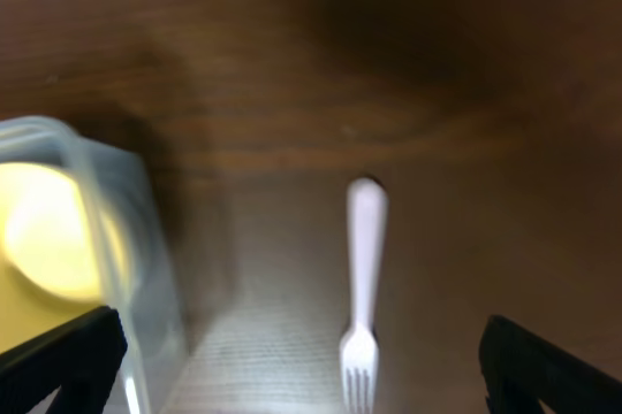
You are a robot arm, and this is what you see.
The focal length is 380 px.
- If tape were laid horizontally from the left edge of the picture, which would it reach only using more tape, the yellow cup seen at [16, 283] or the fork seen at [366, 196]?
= the fork
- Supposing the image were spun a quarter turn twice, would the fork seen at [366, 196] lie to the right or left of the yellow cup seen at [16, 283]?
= left
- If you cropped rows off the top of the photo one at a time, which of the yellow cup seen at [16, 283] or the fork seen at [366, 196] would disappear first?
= the fork
